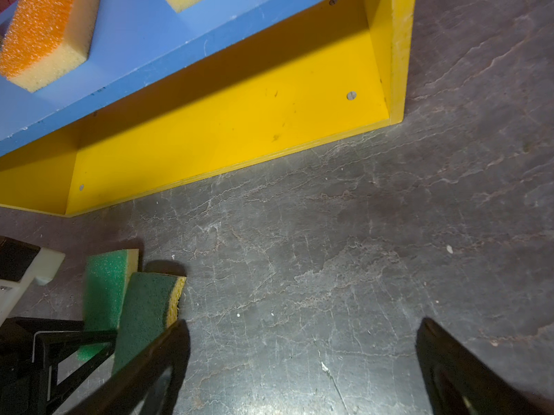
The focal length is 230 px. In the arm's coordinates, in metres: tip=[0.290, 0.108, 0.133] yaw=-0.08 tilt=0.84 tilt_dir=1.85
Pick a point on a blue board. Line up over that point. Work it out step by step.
Blue board: at (148, 40)
Going straight down, the gripper lands at: (351, 309)
Gap right in the picture ≈ -0.095 m
Gap up in the picture ≈ 0.156 m
Picture right, in the arm's axes = (cos(yaw), sin(yaw)) = (cos(-0.08), sin(-0.08)) = (0.997, -0.080)
Picture up, in the arm's axes = (-sin(yaw), cos(yaw)) = (0.080, 0.997)
Move = gap right · picture right + gap up · picture up = -0.095 · (0.997, -0.080) + 0.156 · (0.080, 0.997) = (-0.082, 0.163) m
New position = tip + move = (0.290, 0.108) + (-0.082, 0.163) = (0.208, 0.271) m
Length of the move = √((-0.082)² + 0.163²) = 0.182 m
Lined up to begin with (within 0.02 m)? 0.182 ≥ 0.02, so no
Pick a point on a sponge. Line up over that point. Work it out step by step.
Sponge: at (51, 29)
Going straight down, the gripper lands at: (351, 309)
Gap right in the picture ≈ -0.167 m
Gap up in the picture ≈ 0.174 m
Picture right, in the arm's axes = (cos(yaw), sin(yaw)) = (cos(-0.08), sin(-0.08)) = (0.997, -0.080)
Picture up, in the arm's axes = (-sin(yaw), cos(yaw)) = (0.080, 0.997)
Move = gap right · picture right + gap up · picture up = -0.167 · (0.997, -0.080) + 0.174 · (0.080, 0.997) = (-0.153, 0.187) m
New position = tip + move = (0.290, 0.108) + (-0.153, 0.187) = (0.137, 0.295) m
Length of the move = √((-0.153)² + 0.187²) = 0.242 m
Lined up to begin with (within 0.02 m)? 0.242 ≥ 0.02, so no
